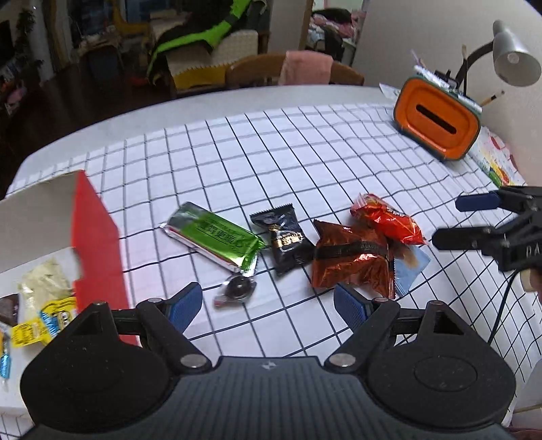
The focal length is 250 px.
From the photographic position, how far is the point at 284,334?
234 millimetres

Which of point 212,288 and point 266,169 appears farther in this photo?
point 266,169

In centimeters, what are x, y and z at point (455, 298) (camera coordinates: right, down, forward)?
(25.5, 9.9, 26.8)

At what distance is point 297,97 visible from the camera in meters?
0.510

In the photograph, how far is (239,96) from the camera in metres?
0.489

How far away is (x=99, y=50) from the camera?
1908mm

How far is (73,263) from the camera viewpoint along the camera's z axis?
9.55 inches

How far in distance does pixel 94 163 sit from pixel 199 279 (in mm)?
284

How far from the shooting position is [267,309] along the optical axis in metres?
0.248

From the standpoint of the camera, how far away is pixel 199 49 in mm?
1375

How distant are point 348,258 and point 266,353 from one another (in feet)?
0.400

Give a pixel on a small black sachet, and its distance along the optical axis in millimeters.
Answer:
(286, 238), 266 millimeters

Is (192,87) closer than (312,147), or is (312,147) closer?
(312,147)

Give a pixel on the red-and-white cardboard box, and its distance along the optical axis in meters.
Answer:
(96,237), 0.196 meters

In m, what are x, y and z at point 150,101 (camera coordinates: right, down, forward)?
(-0.975, -1.034, 1.765)

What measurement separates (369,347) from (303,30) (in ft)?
7.678

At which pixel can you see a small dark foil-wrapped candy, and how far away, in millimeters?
(236, 290), 245 millimeters

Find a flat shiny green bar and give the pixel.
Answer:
(216, 235)

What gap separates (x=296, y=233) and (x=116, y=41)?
328.1cm

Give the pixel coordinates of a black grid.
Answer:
[271, 152]

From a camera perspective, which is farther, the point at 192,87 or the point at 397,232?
the point at 192,87

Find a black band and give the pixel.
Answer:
(351, 249)

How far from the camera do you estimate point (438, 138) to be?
16.67 inches
